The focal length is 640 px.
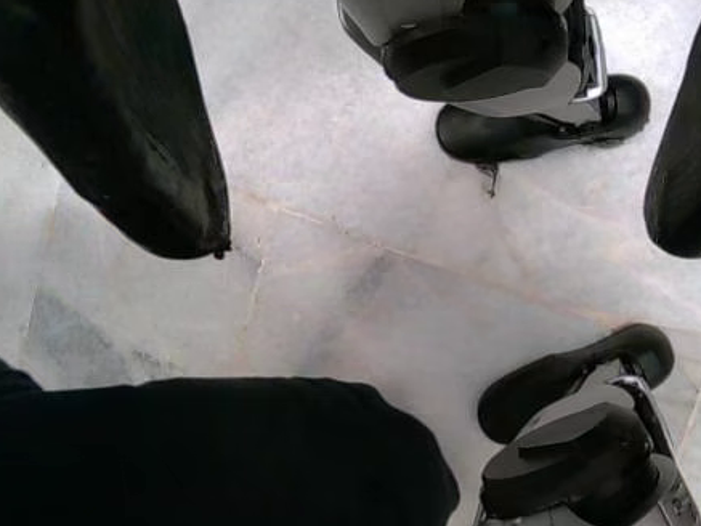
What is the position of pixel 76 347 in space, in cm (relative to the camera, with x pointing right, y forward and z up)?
(-30.8, 75.1, -9.5)

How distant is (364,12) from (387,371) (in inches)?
17.90

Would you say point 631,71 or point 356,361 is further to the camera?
point 356,361

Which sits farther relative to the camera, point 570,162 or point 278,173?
point 278,173

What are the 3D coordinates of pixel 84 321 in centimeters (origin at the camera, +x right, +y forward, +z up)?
(-29.8, 74.7, -6.6)

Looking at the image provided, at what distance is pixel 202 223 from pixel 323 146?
1.903 feet

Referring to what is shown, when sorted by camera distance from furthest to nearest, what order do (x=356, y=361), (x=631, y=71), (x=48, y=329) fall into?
(x=48, y=329), (x=356, y=361), (x=631, y=71)

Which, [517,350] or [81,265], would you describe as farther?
[81,265]

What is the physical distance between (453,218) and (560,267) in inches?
4.49

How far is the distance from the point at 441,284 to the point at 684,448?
0.282 meters

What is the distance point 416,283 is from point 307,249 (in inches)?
4.68

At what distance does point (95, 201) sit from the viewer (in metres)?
0.080

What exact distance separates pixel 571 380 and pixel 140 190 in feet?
1.785

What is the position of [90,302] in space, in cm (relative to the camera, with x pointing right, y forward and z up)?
(-28.9, 74.4, -4.4)

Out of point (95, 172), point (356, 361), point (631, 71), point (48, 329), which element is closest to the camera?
point (95, 172)

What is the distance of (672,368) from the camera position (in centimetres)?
57.6

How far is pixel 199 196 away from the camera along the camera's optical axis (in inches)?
3.53

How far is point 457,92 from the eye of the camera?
29.1cm

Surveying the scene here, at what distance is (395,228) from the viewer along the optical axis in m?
0.645

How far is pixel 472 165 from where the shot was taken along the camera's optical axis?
0.620m

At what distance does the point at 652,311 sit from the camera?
580mm

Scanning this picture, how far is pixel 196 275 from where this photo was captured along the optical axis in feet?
2.318

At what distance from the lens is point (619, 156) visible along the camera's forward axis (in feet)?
1.896
